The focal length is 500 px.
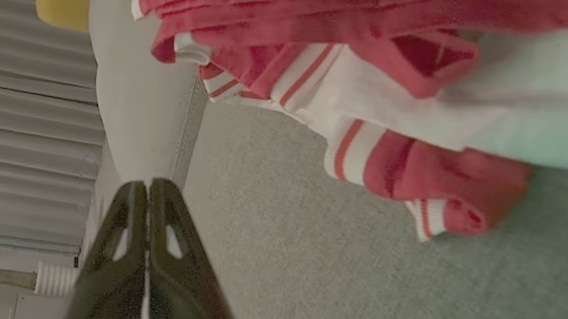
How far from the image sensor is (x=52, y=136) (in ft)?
11.757

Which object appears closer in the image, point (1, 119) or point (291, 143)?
point (291, 143)

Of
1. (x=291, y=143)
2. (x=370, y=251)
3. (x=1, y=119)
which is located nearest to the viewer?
(x=370, y=251)

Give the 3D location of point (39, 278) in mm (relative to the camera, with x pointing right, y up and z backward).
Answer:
(-1663, -838, -3176)

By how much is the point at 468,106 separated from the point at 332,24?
0.138ft

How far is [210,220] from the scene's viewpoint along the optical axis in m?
0.322

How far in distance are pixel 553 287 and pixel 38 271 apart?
3.619 metres

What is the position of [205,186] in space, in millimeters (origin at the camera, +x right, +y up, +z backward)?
(-54, -19, -349)

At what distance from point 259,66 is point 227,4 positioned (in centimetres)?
8.2

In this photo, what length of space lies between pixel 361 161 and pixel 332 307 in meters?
0.064

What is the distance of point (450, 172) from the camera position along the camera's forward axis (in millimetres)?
146

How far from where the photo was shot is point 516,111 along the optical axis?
0.139 metres

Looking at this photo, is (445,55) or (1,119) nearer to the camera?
(445,55)

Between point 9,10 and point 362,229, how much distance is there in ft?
12.132

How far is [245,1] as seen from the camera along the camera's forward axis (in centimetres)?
15.1

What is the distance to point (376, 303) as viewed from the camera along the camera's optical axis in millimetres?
182

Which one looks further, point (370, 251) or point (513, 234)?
point (370, 251)

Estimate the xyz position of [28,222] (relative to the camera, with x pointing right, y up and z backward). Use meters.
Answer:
(-2.067, -0.531, -3.751)

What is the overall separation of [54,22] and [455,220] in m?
2.966

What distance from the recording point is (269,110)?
275 millimetres

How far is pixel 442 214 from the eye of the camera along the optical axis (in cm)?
15.3

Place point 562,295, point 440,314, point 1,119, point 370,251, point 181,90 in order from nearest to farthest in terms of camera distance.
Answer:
1. point 562,295
2. point 440,314
3. point 370,251
4. point 181,90
5. point 1,119

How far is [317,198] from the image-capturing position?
220 millimetres
